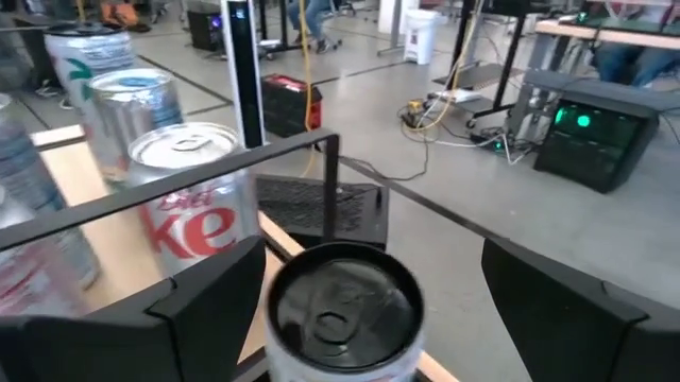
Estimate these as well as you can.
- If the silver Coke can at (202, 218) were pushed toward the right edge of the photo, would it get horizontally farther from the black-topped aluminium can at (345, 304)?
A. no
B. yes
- A
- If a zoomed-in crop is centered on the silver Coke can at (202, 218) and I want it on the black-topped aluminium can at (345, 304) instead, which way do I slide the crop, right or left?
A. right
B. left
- A
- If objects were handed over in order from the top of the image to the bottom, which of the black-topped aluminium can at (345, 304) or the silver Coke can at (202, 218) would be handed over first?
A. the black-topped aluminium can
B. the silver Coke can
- B
